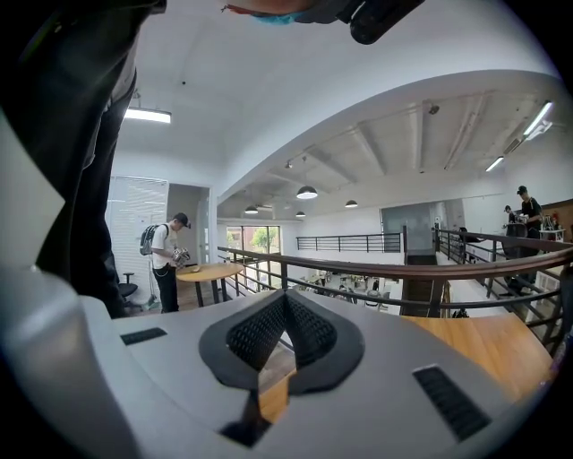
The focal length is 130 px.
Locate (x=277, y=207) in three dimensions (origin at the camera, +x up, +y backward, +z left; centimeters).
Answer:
(86.2, -602.2, 42.3)

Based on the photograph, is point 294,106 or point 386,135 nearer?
point 294,106

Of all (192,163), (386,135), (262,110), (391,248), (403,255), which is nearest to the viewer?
(262,110)

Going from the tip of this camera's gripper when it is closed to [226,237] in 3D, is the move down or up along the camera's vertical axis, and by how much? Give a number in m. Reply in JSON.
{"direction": "down", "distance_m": 0.369}

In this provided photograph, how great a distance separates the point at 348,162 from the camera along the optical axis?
3.836m

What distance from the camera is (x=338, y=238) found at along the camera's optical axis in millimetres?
5853

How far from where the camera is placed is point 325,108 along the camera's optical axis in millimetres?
809

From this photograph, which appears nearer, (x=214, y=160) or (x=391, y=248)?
(x=214, y=160)

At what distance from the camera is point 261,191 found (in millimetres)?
5430

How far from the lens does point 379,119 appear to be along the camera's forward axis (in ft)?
6.793

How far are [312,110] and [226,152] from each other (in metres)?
2.058

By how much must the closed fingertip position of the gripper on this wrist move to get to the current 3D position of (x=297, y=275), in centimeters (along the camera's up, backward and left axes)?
(-245.8, -659.1, -53.4)

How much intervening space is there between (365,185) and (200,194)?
18.605 feet

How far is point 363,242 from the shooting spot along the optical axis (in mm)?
5154

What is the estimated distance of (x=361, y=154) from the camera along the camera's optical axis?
3.366 meters

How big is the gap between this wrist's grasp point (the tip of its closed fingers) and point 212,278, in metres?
1.409

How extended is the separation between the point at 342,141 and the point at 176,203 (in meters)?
3.988

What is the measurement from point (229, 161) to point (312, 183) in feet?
12.140

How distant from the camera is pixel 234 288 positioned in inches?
88.05

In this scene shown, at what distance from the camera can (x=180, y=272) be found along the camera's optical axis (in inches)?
53.19

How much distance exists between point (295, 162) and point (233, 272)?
3.462 m

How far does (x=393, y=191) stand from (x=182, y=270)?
20.653 feet

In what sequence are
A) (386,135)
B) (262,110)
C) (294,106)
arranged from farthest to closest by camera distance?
(386,135), (262,110), (294,106)

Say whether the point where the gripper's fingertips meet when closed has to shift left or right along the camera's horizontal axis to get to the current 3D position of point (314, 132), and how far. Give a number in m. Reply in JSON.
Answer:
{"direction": "right", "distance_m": 0.229}

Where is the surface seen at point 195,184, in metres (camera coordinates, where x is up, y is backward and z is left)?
(0.792, -2.183, 1.711)

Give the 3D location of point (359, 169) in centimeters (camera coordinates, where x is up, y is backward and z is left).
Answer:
(198.5, -420.4, -251.5)

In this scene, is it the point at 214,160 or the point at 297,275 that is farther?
the point at 297,275
